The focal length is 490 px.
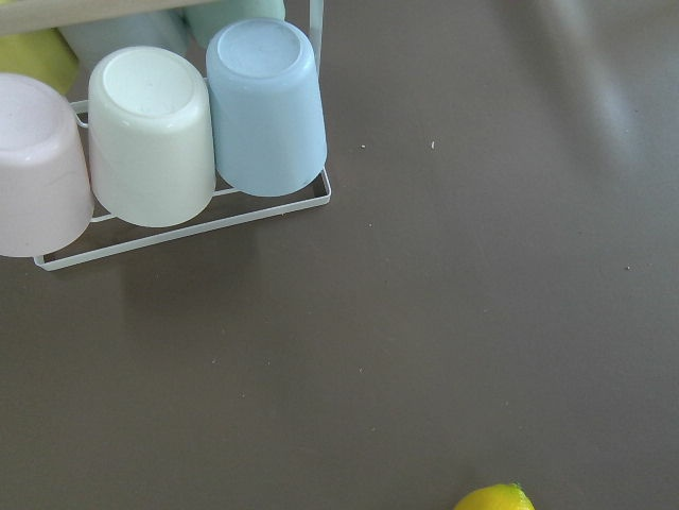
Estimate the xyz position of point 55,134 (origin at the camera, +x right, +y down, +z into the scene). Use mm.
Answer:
(-139, -61, 241)

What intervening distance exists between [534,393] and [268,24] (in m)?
0.32

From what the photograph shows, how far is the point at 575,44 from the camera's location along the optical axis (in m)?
0.49

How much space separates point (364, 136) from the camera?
43.5cm

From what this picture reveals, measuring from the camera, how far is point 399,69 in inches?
18.08

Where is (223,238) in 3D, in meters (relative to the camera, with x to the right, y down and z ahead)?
(-0.093, -0.016, 0.395)

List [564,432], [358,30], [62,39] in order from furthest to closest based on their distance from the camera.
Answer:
[358,30] → [564,432] → [62,39]

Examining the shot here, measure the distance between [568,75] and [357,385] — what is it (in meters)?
0.36

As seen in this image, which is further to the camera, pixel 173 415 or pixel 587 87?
pixel 587 87

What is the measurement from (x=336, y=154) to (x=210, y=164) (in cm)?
15.5

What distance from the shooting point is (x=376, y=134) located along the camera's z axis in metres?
0.44

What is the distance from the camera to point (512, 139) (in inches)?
17.76

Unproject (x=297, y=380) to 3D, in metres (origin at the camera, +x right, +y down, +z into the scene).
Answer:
(-0.032, 0.092, 0.370)

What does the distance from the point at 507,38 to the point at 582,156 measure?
0.14 meters

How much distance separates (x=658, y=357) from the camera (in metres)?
0.41

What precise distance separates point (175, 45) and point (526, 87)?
320mm

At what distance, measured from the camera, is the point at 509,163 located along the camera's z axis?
443mm

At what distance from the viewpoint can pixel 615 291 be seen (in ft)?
1.37

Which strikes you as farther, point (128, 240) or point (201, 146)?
point (128, 240)

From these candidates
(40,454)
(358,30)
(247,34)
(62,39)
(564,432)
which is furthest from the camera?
(358,30)

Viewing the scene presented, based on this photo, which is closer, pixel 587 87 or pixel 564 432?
pixel 564 432

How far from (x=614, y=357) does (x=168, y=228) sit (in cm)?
37.5

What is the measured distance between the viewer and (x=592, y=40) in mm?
494
